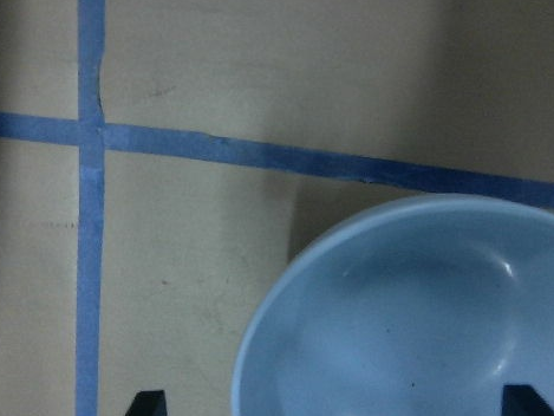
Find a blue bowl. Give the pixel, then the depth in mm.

(437,355), 210 millimeters

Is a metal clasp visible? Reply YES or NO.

NO

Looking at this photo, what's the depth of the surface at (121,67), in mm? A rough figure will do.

200

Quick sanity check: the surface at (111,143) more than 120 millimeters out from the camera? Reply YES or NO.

YES

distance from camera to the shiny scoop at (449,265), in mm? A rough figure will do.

not in this picture

